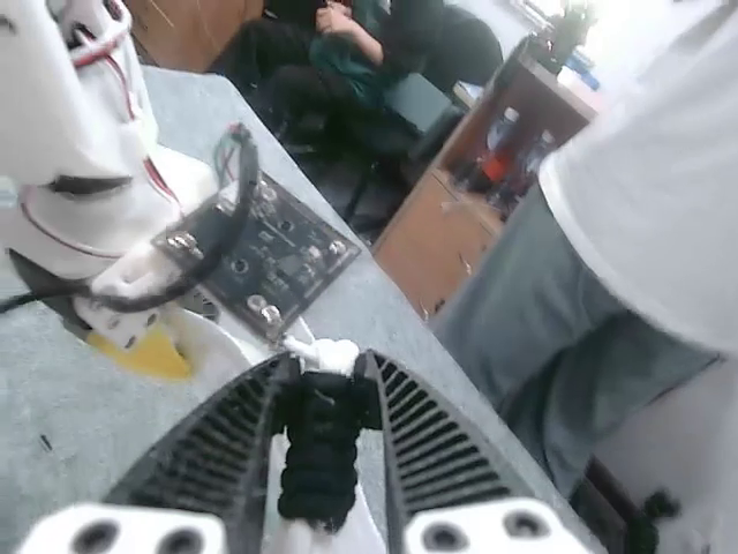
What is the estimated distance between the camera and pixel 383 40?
152.3cm

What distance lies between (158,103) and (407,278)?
3.380 ft

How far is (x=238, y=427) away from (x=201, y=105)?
0.725 m

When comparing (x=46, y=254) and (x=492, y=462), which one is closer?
(x=492, y=462)

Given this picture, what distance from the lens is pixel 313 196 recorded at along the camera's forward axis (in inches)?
28.58

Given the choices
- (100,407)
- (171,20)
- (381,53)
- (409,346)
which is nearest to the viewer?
(100,407)

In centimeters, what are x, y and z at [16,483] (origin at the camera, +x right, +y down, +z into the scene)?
(-21.2, 13.1, 32.1)

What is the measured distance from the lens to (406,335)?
2.032 ft

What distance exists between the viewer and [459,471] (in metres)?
0.089

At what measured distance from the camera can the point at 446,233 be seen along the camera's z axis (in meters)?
1.488

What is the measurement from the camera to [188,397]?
41.9 cm

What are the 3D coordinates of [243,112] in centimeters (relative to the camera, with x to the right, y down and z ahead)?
(-17.7, -23.5, 78.8)

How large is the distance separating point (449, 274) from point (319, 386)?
1.427 m

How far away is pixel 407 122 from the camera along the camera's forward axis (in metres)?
1.653

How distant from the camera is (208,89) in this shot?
2.574 ft

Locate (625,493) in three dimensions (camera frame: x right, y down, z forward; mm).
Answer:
(767, 652, 1531)

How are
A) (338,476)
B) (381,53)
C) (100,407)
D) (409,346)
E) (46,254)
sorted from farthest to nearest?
(381,53), (409,346), (100,407), (46,254), (338,476)

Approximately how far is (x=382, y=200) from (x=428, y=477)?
1815 millimetres

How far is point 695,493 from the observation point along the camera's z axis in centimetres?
134.5

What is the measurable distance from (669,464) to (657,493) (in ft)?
0.310

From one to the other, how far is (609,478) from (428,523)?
1746 millimetres

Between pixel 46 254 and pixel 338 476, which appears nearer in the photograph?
pixel 338 476

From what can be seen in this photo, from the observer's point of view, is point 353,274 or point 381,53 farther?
point 381,53
